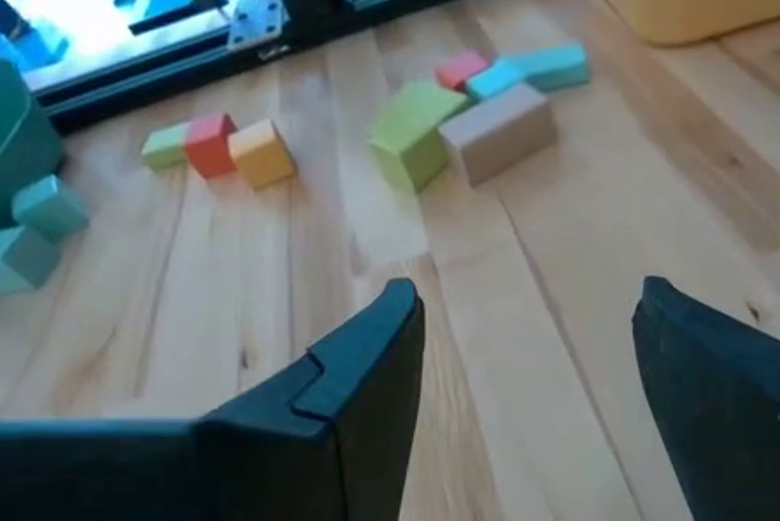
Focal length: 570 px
1. How far is the beige block seen at (498, 132) from where the fingertips are?
~21.5 centimeters
2. What's the left/right, up/down, in/out move that gets the jaws onto the blue block seen at (553, 67)?
Right by 4.0 centimeters, up by 1.6 centimeters, forward by 28.5 centimeters
3. Is 30 centimeters more than the distance from the fingertips to the teal block seen at (7, 265)?
No
